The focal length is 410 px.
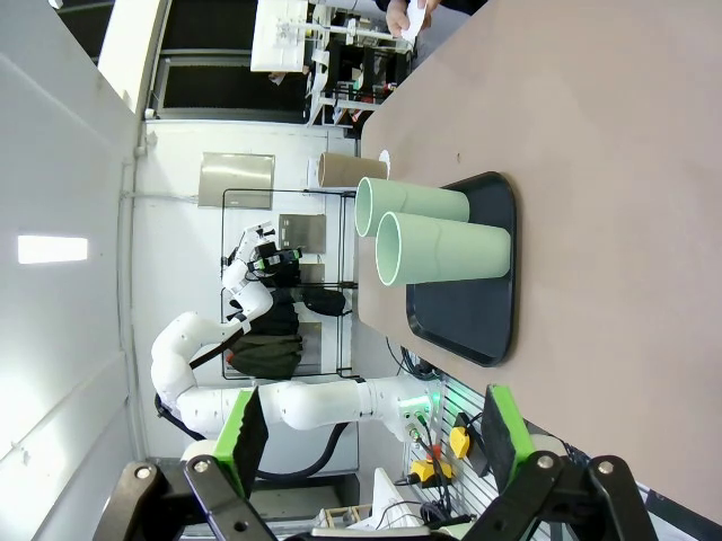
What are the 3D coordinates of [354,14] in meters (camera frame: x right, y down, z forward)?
(-0.069, -2.247, 2.864)

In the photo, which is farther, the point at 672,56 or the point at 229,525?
the point at 672,56

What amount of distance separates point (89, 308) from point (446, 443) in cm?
307.4

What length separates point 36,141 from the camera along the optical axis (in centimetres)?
176.9

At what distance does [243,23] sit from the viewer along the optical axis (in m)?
3.978

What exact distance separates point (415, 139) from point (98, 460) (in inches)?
136.45

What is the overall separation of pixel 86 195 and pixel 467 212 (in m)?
3.170

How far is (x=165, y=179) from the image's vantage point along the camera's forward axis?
3.887m

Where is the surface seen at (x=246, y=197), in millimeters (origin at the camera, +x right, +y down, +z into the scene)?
(-1232, -935, 4149)

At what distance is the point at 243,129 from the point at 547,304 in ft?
14.202

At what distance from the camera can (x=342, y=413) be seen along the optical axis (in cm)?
96.8

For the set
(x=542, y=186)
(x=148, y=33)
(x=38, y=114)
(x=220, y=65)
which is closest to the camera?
(x=542, y=186)

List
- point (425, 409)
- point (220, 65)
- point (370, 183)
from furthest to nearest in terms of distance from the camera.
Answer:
point (220, 65)
point (425, 409)
point (370, 183)

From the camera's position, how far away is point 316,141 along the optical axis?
431.3cm

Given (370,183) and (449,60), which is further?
(449,60)

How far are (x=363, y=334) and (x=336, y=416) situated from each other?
317.0 centimetres

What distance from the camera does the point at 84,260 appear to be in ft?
8.879

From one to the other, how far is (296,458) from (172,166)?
11.424 ft

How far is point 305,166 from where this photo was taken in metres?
4.298

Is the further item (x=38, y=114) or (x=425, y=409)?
(x=38, y=114)

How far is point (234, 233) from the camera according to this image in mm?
4135

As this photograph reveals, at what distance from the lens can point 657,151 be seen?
0.907ft

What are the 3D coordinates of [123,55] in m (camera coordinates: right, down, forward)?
(-2.482, -2.390, 3.248)
